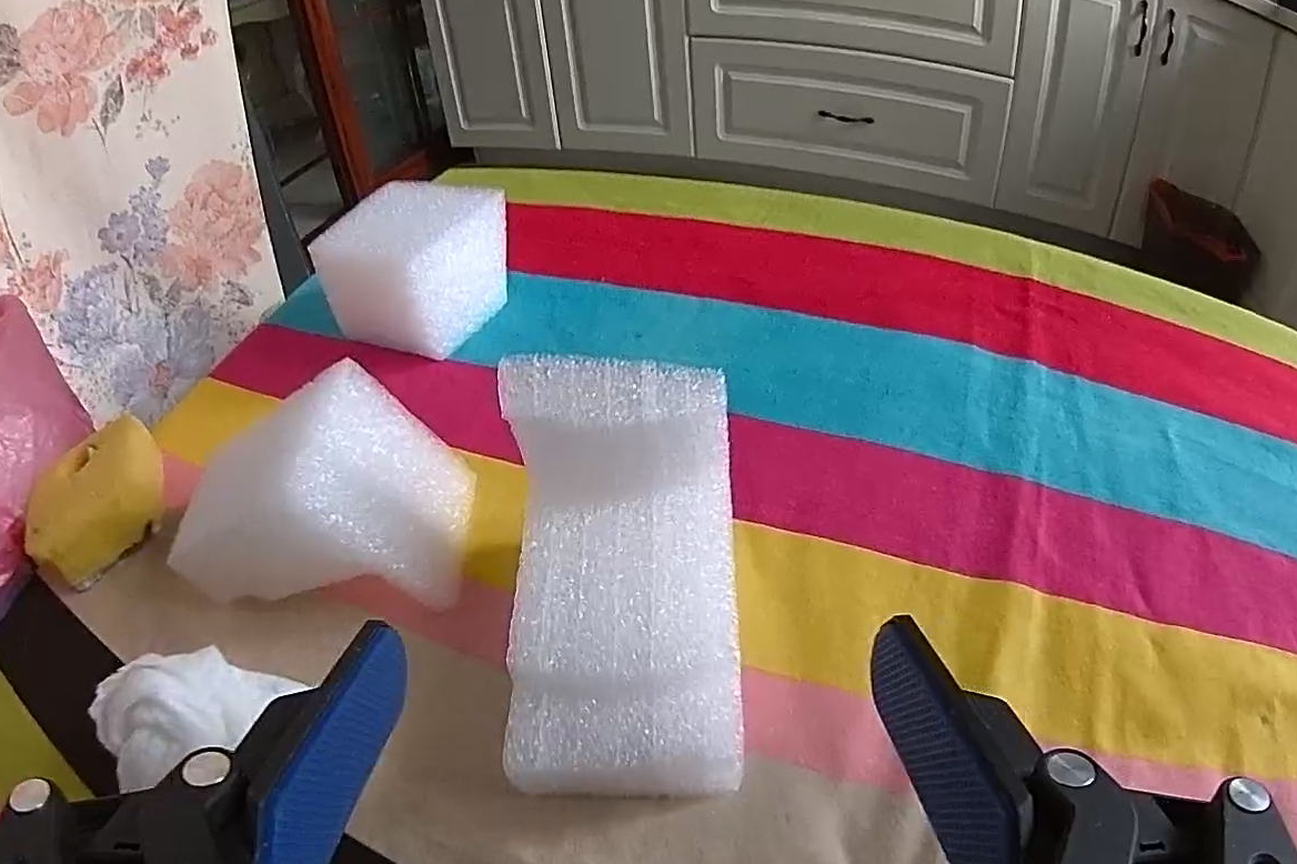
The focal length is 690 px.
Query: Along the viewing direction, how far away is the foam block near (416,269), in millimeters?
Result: Roughly 245 millimeters.
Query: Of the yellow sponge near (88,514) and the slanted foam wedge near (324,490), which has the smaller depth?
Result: The slanted foam wedge.
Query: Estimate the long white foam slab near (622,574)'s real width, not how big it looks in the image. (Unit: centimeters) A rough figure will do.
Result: About 5 centimeters across.
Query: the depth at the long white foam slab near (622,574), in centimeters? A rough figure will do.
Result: Depth: 16 centimeters.
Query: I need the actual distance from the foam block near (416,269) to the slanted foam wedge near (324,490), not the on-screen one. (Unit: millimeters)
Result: approx 115 millimeters
